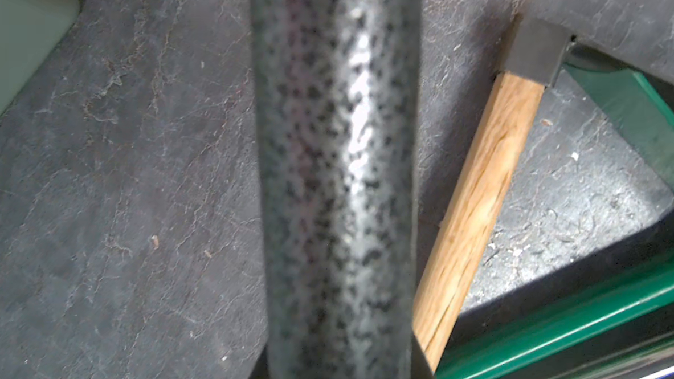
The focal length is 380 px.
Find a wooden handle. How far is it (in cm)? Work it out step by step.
Location: (505, 125)
Edges: (447, 212), (492, 229)
Apparent size = √((492 − 447)² + (229 − 212)²) = 48 px
Real size ≈ 2.5 cm
Distance = focal length × real size / apparent size = 380 × 2.5 / 48 = 19.8 cm
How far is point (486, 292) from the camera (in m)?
0.24
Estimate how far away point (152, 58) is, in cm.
26.0
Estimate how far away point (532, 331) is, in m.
0.22
